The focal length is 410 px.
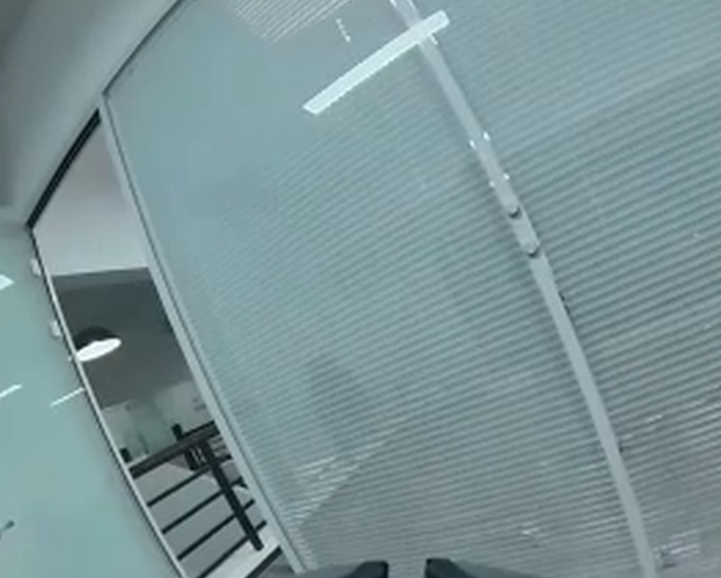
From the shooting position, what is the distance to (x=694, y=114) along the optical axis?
788mm

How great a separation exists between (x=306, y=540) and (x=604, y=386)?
1210 millimetres

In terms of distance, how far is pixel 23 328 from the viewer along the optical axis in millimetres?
2075

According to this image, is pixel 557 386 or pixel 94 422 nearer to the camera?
pixel 557 386

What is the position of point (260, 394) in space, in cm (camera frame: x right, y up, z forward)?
(-36.6, -37.2, 144.6)

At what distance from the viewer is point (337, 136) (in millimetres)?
1219

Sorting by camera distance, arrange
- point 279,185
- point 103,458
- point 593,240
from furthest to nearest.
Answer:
1. point 103,458
2. point 279,185
3. point 593,240

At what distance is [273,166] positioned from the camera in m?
1.336

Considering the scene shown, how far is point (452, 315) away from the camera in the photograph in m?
1.090

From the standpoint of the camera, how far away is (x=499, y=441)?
104.1cm

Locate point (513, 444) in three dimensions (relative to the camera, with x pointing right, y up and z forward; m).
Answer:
(0.413, -0.415, 1.020)

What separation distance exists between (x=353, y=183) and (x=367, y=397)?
63.6 centimetres

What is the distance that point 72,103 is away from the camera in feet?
5.814

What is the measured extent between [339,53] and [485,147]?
53.8 cm

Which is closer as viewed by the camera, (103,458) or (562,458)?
(562,458)

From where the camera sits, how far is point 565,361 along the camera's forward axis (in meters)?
0.952

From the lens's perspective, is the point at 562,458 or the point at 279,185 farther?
the point at 279,185

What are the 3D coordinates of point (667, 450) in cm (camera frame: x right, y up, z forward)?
(76.9, -38.0, 82.4)

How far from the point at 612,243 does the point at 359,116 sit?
761 mm

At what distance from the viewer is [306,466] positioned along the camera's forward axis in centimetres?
136.9

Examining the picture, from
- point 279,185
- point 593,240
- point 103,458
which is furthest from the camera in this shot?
point 103,458

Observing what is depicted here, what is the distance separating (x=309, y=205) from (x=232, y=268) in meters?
0.381

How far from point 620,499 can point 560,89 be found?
1.069m
